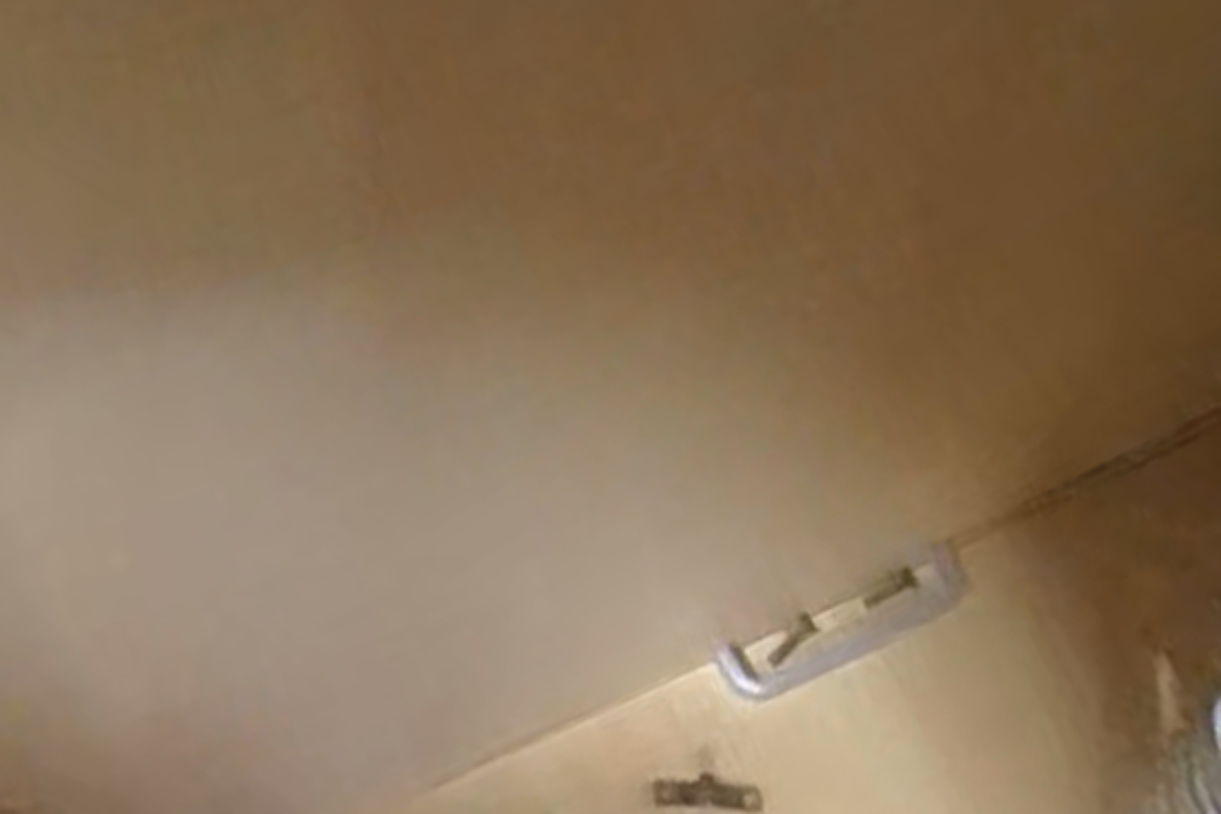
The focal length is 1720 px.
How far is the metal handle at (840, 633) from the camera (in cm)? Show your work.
Endpoints: (725, 684), (964, 572)
Actual span: about 9.9 cm
Span in pixels = sqrt((964 - 725)^2 + (684 - 572)^2) = 264 px
Depth = focal length * actual span / span in pixels = 1720 * 9.9 / 264 = 64.5 cm
